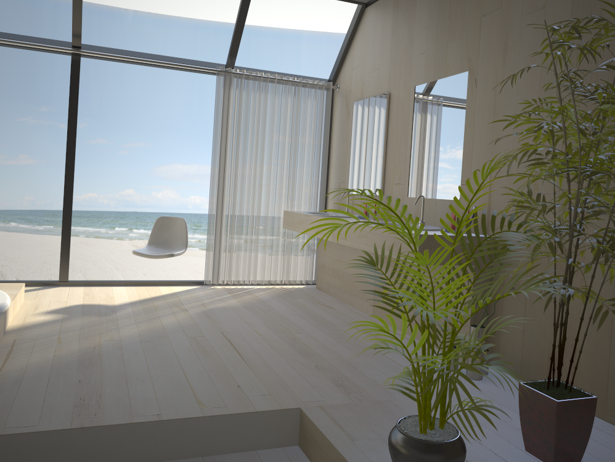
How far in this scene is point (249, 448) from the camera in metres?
2.44

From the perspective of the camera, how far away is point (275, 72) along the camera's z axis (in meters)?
5.43

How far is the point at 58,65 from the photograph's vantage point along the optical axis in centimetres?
1377

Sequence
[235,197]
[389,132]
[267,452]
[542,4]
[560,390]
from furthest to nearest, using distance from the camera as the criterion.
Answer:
[235,197] → [389,132] → [542,4] → [267,452] → [560,390]

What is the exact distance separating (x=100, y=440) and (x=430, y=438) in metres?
1.29

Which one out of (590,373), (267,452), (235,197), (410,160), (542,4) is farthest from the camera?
(235,197)

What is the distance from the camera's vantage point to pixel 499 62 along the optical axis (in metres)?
3.30

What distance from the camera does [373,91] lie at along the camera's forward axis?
15.8ft

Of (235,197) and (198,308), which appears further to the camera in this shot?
(235,197)

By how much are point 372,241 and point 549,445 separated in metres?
1.77

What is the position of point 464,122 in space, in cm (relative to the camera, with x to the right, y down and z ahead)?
(105, -72, 360)

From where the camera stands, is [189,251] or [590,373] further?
[189,251]

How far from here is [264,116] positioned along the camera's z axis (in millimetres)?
5285

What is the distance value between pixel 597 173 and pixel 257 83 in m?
3.83

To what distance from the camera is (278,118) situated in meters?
5.33

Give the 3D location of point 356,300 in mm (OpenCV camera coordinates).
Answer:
(420, 590, 4722)

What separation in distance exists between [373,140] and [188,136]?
1115 cm

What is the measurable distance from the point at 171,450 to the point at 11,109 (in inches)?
533

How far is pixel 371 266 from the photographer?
2060 millimetres

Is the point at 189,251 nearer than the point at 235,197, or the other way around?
the point at 235,197

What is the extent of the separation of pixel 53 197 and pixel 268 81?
10.8 m

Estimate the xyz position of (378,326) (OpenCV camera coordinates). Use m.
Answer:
(0.23, 0.30, 1.75)

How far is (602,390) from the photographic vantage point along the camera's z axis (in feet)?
8.58
